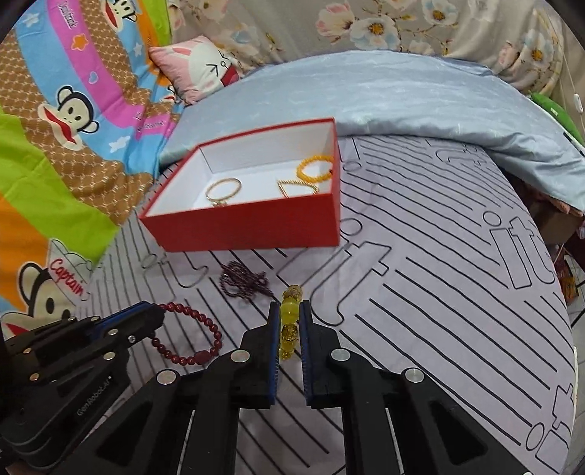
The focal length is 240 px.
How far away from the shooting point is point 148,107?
621 mm

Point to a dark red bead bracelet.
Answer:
(196, 331)

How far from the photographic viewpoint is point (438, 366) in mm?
137

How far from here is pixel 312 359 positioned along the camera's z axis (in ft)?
0.24

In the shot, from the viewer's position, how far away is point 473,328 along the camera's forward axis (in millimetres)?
145

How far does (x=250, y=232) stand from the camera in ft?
0.78

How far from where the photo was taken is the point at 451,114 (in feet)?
1.12

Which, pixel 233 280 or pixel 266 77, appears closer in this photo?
pixel 233 280

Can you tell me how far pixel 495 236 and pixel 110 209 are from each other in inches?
26.29

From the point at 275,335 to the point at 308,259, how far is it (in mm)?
149

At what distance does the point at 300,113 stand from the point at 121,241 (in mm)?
405

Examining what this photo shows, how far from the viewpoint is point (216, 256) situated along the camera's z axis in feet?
0.87

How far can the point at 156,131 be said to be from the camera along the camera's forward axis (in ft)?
1.74

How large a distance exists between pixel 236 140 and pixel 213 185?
0.08 metres

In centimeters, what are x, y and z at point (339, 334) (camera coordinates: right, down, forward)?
(3.8, 7.7, 17.9)

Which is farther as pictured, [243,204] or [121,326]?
[243,204]

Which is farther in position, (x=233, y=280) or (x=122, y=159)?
(x=122, y=159)

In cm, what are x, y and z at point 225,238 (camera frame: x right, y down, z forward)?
(-7.2, 0.0, 25.0)
